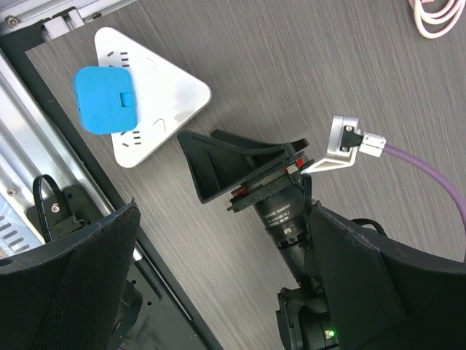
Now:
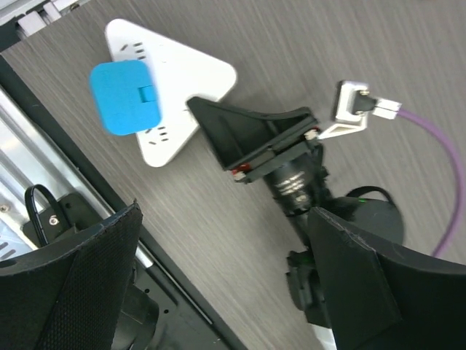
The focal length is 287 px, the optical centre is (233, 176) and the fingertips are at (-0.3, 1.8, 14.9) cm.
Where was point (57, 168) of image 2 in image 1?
[63, 160]
